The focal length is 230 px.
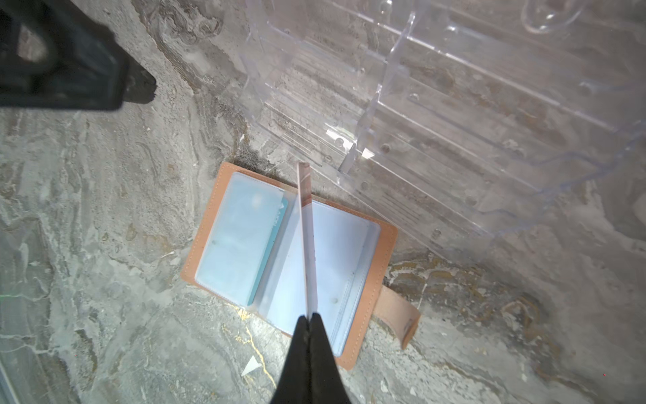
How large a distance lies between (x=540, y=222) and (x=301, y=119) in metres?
0.189

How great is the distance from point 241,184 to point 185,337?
139mm

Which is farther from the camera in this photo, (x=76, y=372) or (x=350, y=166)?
(x=76, y=372)

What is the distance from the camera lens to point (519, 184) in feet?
0.518

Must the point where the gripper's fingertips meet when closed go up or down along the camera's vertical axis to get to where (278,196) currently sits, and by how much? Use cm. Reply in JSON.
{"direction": "up", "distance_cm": 5.3}

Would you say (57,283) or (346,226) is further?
(57,283)

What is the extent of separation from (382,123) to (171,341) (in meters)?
0.259

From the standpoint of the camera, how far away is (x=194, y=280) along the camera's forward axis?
0.651 ft

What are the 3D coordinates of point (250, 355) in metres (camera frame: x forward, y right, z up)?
(0.189, -0.050, -0.122)

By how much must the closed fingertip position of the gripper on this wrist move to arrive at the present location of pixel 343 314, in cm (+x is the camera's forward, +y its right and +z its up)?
(7.3, 2.4, -3.0)

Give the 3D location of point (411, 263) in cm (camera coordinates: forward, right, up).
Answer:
(16.9, 7.6, -4.5)

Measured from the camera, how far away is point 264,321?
19.0cm

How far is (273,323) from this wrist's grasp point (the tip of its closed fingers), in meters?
0.100

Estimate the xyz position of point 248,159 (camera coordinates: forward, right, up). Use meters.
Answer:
(0.209, -0.057, 0.034)

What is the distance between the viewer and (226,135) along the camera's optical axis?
217mm

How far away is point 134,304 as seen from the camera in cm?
21.9

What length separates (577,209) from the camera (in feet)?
0.489

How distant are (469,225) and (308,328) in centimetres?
14.3

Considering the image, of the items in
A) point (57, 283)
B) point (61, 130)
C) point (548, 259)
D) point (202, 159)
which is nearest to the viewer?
point (548, 259)

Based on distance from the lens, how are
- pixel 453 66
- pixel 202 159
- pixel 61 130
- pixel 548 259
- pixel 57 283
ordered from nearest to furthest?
1. pixel 548 259
2. pixel 453 66
3. pixel 202 159
4. pixel 57 283
5. pixel 61 130

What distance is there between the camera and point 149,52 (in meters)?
0.251

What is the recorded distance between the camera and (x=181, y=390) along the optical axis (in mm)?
198

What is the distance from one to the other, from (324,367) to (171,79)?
0.282 metres

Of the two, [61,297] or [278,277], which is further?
[61,297]

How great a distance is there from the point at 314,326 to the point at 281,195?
0.374ft

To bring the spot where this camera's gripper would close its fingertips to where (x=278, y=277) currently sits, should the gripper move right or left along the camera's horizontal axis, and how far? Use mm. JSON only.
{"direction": "left", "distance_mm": 26}

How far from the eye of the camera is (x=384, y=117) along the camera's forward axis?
184 mm
